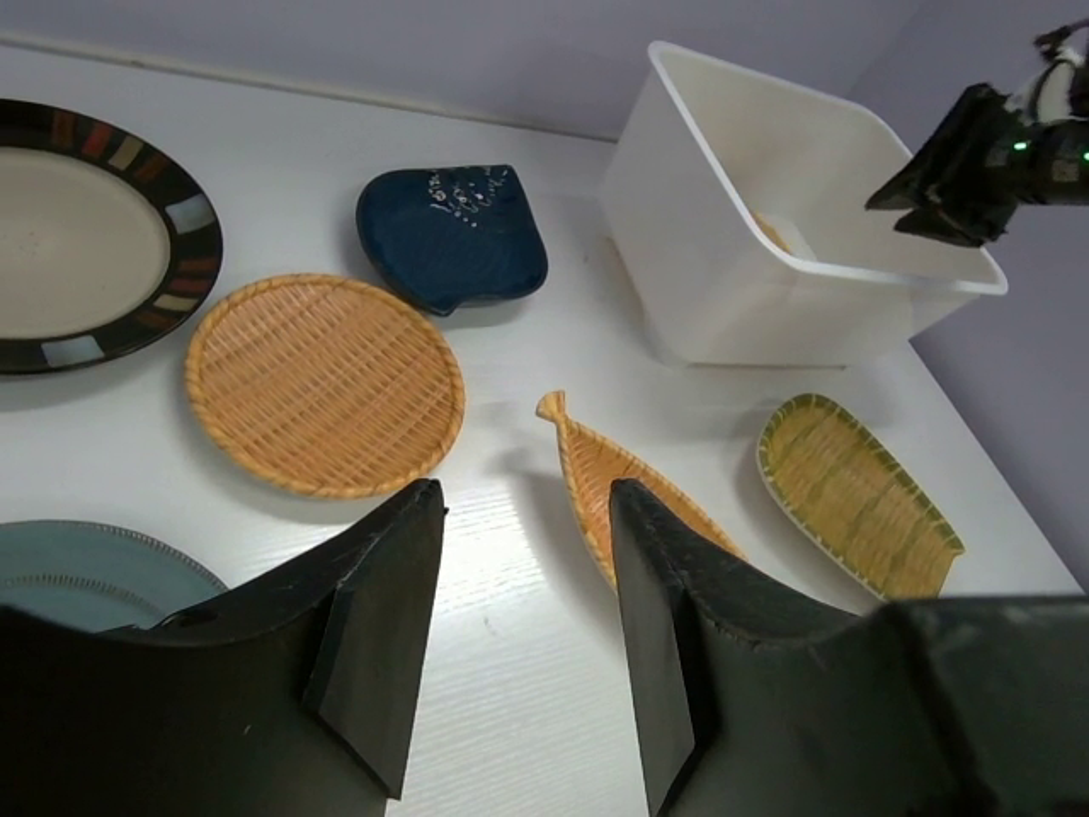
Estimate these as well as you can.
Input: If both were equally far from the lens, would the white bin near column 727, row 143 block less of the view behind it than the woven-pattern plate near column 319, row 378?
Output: No
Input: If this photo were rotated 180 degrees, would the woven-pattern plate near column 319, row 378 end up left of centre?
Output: No
